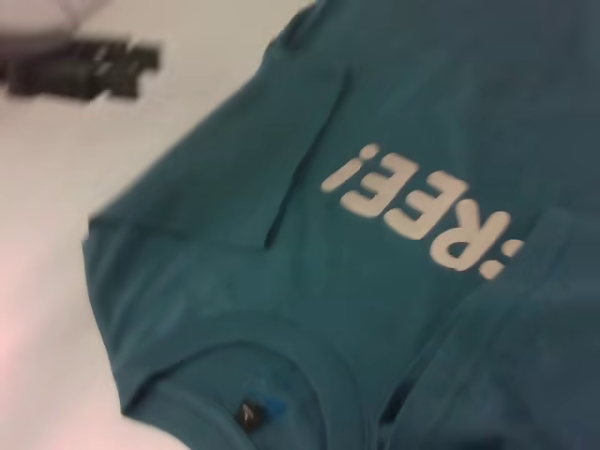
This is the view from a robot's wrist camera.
What is the Euclidean distance between the spot at pixel (187, 352) and the spot at pixel (99, 328)? I need it in centimeters. No need to be exact. Answer in a sentence.
Answer:
It comes to 9 centimeters.
Tell me the distance from the viewpoint to the spot at pixel (99, 328). I need it in centimeters. No need to be exact. Tell me briefly.
Answer:
Maybe 44 centimeters.
How far does the camera sit from the spot at pixel (322, 86)? I need it in centimeters. No need to be exact. Tell me briefly.
Answer:
Around 50 centimeters.
How far is the spot at pixel (187, 352) from me, looking through this camera? I need it in centimeters. No need to be exact. Tell me briefly.
Answer:
Roughly 39 centimeters.
What depth does the camera see the spot at pixel (559, 88) at? I need it in centimeters. No need to be exact. Tell me briefly.
Answer:
Estimated at 40 centimeters.
Tell me how far into the scene the spot at pixel (265, 284) sits, measured from the camera. I need it in centimeters. No need to be exact. Answer in a sentence.
Answer:
That's 40 centimeters.
